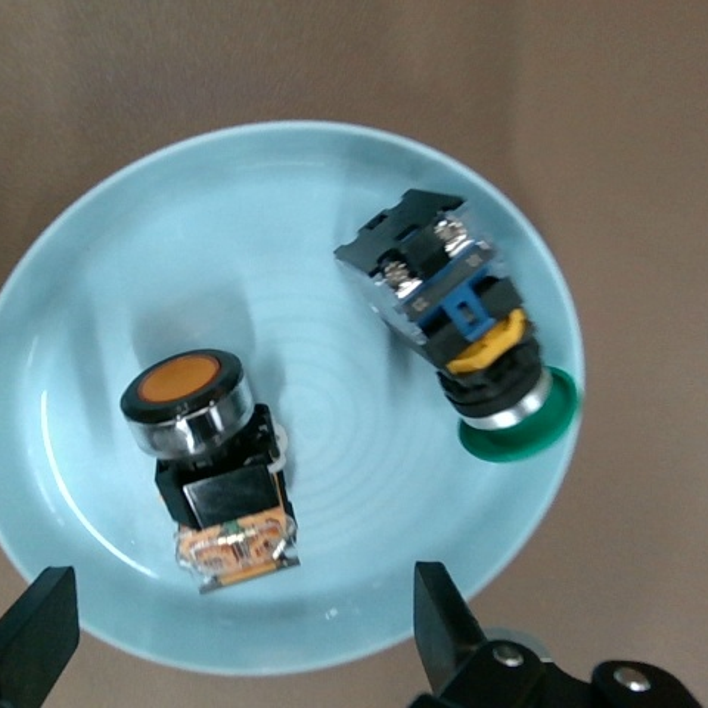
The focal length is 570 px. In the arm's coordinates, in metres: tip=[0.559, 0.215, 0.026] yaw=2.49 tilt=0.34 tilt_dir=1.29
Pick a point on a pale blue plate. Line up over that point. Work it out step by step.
Pale blue plate: pixel (202, 247)
Where the gripper would land: (247, 560)
Error right in the picture ≈ -0.007 m
Error up in the picture ≈ 0.088 m
Picture right, in the arm's axes = (cos(yaw), sin(yaw)) = (cos(2.49), sin(2.49)) = (-0.795, 0.606)
Picture up, in the arm's axes = (-sin(yaw), cos(yaw)) = (-0.606, -0.795)
Move = error right · picture right + error up · picture up = -0.007 · (-0.795, 0.606) + 0.088 · (-0.606, -0.795) = (-0.048, -0.074) m
Target = tip + move = (0.559, 0.215) + (-0.048, -0.074) = (0.511, 0.141) m
Length of the move = √((-0.048)² + (-0.074)²) = 0.088 m
Lined up before the move (within 0.02 m)? 0.088 ≥ 0.02, so no
